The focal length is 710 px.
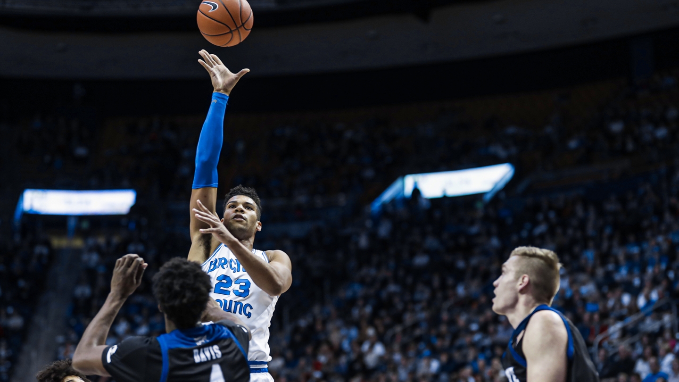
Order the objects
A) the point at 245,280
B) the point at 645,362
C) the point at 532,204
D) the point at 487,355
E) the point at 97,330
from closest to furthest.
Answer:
1. the point at 97,330
2. the point at 245,280
3. the point at 645,362
4. the point at 487,355
5. the point at 532,204

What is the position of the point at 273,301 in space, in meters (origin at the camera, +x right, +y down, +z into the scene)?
(-0.46, 0.77, 4.95)

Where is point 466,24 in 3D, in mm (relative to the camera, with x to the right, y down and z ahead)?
(3740, -4924, 20906)

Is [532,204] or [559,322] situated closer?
[559,322]

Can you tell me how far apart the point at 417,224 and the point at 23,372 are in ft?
35.7

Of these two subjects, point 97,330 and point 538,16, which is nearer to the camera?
point 97,330

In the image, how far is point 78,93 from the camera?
25203mm

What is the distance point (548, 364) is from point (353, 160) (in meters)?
20.1

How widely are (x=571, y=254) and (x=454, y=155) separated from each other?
252 inches

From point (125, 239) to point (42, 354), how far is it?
3894mm

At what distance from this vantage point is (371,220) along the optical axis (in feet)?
69.7

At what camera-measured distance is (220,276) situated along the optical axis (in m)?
4.83

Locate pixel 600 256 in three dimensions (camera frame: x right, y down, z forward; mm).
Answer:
(5891, 1482, 15945)

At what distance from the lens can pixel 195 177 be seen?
16.6 ft

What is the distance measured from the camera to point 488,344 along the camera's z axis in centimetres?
1447

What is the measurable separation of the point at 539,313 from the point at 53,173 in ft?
74.0

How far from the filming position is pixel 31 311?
62.5 ft

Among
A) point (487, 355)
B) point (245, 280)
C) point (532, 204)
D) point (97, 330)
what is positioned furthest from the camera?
point (532, 204)

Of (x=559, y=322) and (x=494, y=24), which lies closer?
(x=559, y=322)

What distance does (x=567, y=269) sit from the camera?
1606cm

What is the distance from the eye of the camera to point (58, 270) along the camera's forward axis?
2083 cm

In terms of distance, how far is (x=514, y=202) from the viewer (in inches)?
790

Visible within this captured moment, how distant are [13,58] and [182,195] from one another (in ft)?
23.3
